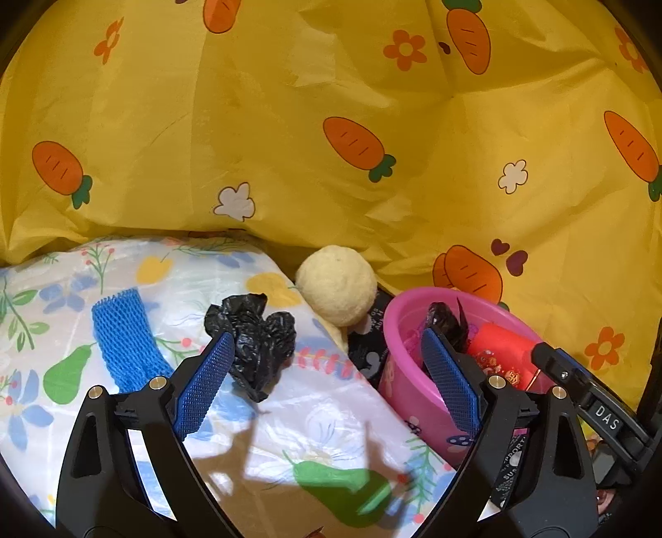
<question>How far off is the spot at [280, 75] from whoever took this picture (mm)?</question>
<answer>Estimated at 325 millimeters.</answer>
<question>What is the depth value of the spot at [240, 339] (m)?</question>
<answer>It's about 0.195 meters away.</answer>
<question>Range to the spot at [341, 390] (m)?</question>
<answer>Looks like 0.231 meters.</answer>
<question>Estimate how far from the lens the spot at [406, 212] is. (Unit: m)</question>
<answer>I'd say 0.524 meters.</answer>
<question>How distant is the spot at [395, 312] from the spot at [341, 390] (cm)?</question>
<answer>About 9.9 centimeters, straight-line.</answer>
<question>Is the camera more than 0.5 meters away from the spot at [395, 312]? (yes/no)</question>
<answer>No.</answer>
